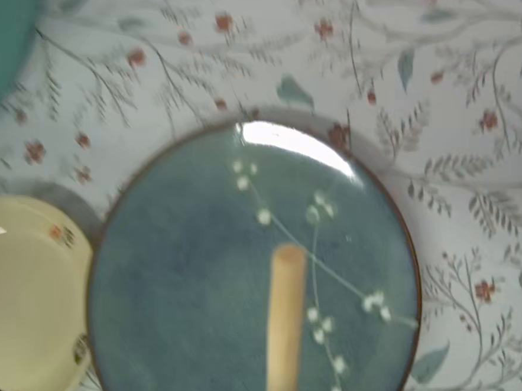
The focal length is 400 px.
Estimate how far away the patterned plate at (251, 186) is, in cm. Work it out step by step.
Real span ~ 21.4 cm
Edges: (90, 323), (418, 274)
Span in pixels = sqrt((418 - 90)**2 + (323 - 274)**2) = 332 px
Depth = focal length * real span / span in pixels = 400 * 21.4 / 332 = 25.8 cm
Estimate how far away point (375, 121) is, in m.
0.299
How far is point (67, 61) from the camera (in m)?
0.326
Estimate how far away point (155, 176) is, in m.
0.275
